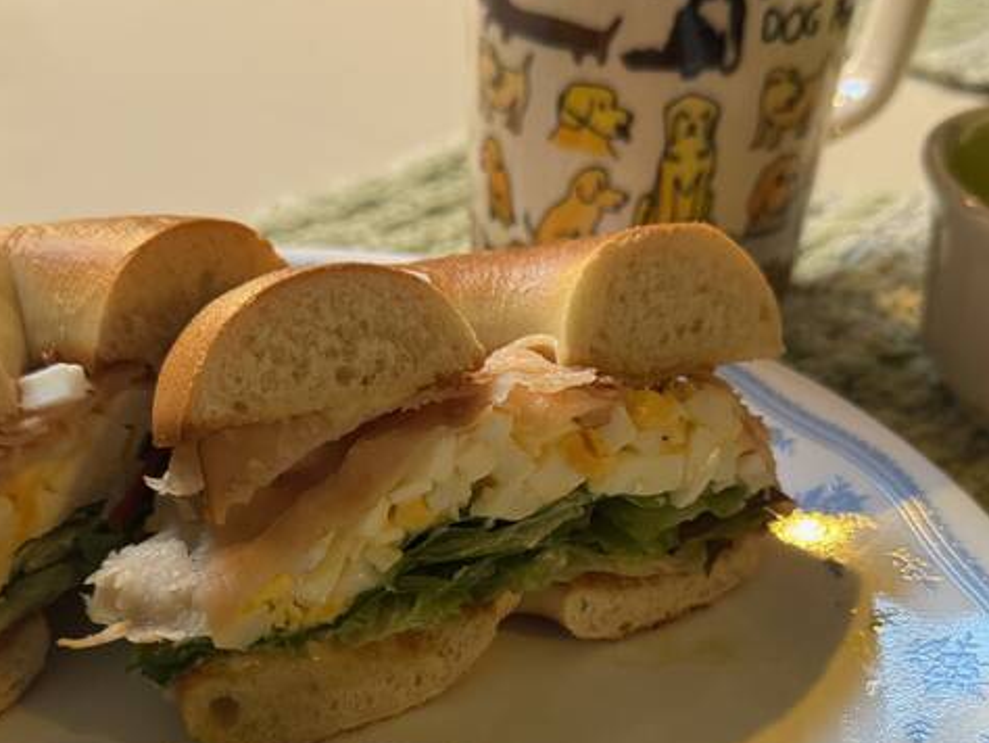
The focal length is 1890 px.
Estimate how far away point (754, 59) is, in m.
0.305
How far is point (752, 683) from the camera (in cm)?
26.7
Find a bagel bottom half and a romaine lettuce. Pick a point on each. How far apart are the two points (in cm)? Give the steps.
Bagel bottom half: pixel (328, 683), depth ≈ 25.9 cm
Romaine lettuce: pixel (512, 564), depth ≈ 27.1 cm
Offset across the image ≈ 3.0 cm
Depth offset = 27.1 - 25.9 = 1.2 cm
Total distance = √(offset across the image² + depth offset²) = √(3.0² + 1.2²) = 3.2 cm
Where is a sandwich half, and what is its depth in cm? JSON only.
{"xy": [439, 476], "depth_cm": 26.0}
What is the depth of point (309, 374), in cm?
25.0
